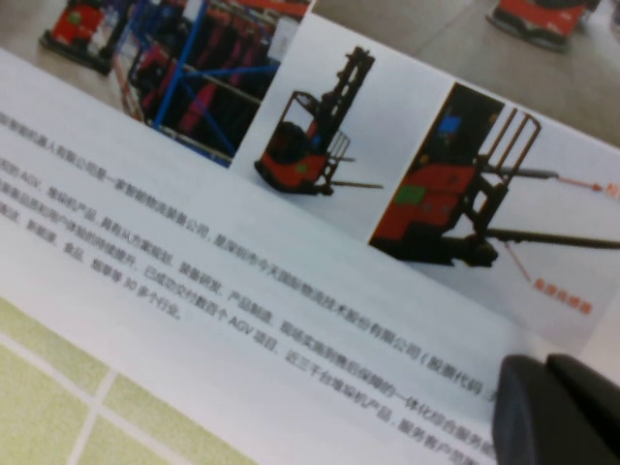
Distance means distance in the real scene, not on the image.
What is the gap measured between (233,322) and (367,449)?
4.3 cm

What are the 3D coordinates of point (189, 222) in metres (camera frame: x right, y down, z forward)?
(-0.029, -0.006, 0.144)

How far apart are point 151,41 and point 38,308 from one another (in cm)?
7.4

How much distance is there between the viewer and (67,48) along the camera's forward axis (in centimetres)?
15.2

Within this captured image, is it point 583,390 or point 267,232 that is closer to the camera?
point 583,390

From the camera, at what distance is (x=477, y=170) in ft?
0.426

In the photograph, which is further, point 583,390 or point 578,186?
point 578,186

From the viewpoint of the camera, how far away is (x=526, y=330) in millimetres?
127

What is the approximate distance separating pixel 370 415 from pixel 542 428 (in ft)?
0.170

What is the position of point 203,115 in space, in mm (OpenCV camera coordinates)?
(-25, -32, 144)

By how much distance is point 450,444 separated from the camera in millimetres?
131

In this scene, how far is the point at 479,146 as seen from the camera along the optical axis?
130 millimetres

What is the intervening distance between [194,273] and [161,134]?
36mm

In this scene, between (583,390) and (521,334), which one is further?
(521,334)

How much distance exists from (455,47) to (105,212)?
93 mm

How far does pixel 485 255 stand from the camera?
12.9 centimetres

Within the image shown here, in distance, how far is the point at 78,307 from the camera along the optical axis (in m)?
0.150

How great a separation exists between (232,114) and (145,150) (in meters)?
0.024

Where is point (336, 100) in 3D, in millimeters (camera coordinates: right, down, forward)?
(7, -34, 136)

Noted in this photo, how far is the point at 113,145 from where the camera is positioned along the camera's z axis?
0.486 feet

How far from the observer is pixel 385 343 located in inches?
5.27
